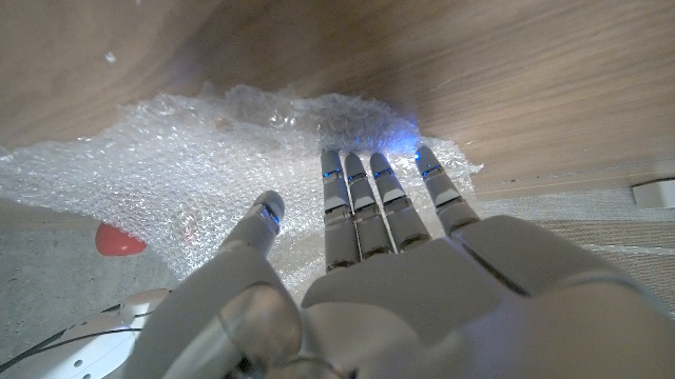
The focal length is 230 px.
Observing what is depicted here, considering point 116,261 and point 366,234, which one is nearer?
point 366,234

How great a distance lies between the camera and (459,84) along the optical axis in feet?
0.297

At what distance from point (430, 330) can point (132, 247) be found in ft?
1.762

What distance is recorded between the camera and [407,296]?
0.185ft

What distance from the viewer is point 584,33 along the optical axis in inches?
2.78

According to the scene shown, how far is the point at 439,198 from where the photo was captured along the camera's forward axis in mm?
110

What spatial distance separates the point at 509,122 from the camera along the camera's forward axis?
122 mm

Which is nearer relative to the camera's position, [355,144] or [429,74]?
[429,74]

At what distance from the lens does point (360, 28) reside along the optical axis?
0.215 feet

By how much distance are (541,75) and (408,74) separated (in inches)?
2.00

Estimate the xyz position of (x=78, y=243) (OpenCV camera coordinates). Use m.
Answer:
(-0.745, 0.129, 0.689)

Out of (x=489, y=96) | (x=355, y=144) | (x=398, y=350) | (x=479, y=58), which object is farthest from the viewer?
(x=355, y=144)

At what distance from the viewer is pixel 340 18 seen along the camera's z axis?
0.204 feet

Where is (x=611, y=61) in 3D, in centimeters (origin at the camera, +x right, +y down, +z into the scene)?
(9.8, -4.3, 8.3)

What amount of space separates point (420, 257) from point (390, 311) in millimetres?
16

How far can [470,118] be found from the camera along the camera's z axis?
0.116 m

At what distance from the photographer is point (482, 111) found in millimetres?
110

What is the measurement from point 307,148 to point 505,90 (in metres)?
0.094

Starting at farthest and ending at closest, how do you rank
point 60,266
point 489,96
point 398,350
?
point 60,266, point 489,96, point 398,350

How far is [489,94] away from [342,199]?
2.93 inches

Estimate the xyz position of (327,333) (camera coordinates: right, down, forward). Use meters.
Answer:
(-0.001, 0.028, 0.053)

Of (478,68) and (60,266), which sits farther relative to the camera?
(60,266)
